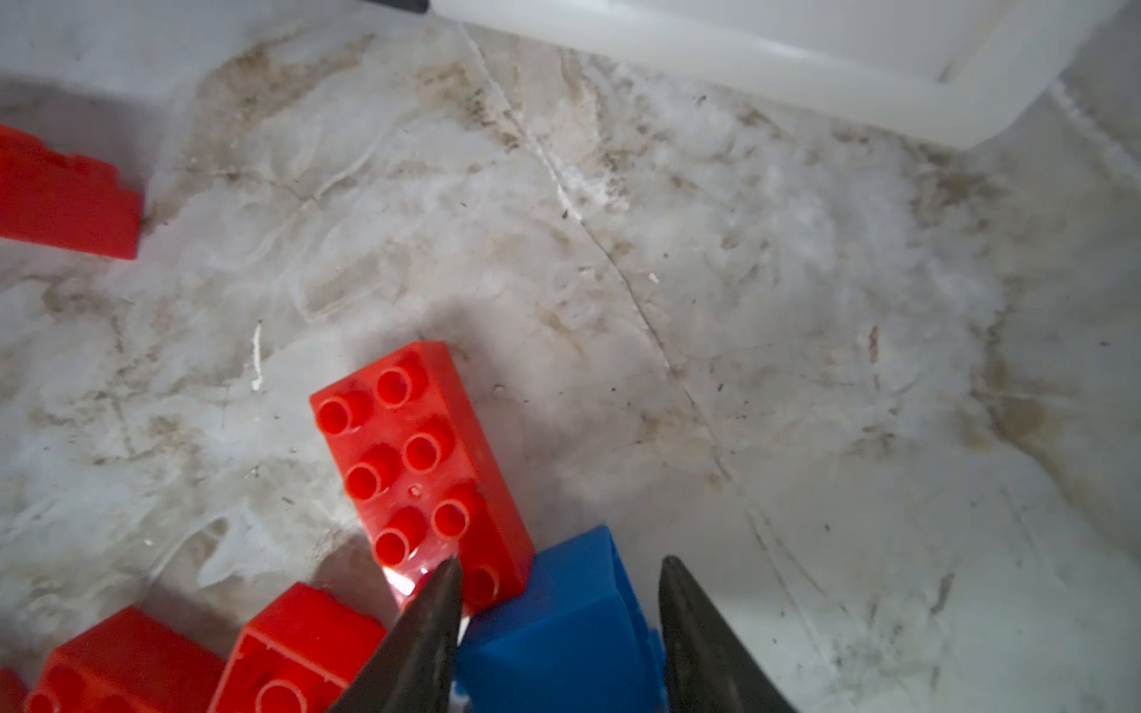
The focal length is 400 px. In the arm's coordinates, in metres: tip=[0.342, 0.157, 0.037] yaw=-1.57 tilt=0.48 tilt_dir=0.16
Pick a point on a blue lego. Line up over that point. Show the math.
Blue lego: pixel (556, 630)
Spot straight below the gripper: (557, 581)
Gap right in the picture ≈ 0.000 m
Gap up in the picture ≈ -0.003 m
Picture right, in the arm's axes = (cos(yaw), sin(yaw)) = (cos(-1.57), sin(-1.57)) = (0.001, -1.000)
Picture up, in the arm's axes = (-sin(yaw), cos(yaw)) = (1.000, 0.001)
Move = gap right · picture right + gap up · picture up = 0.000 · (0.001, -1.000) + (-0.003) · (1.000, 0.001) = (-0.003, 0.000) m
Goal = tip + move = (0.342, 0.157) + (-0.003, 0.000) = (0.339, 0.157) m
Distance to move = √((-0.003)² + 0.000²) = 0.003 m
Lined up already (within 0.02 m)? 0.003 < 0.02, so yes
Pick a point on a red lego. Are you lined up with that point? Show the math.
Red lego: pixel (419, 456)
Spot straight below the gripper: (557, 581)
Gap right in the picture ≈ -0.034 m
Gap up in the picture ≈ 0.026 m
Picture right, in the arm's axes = (cos(yaw), sin(yaw)) = (cos(-1.57), sin(-1.57)) = (0.001, -1.000)
Picture up, in the arm's axes = (-sin(yaw), cos(yaw)) = (1.000, 0.001)
Move = gap right · picture right + gap up · picture up = -0.034 · (0.001, -1.000) + 0.026 · (1.000, 0.001) = (0.026, 0.034) m
Goal = tip + move = (0.342, 0.157) + (0.026, 0.034) = (0.368, 0.191) m
Distance to move = √(0.026² + 0.034²) = 0.043 m
Lined up (within 0.02 m)? 0.043 ≥ 0.02, so no
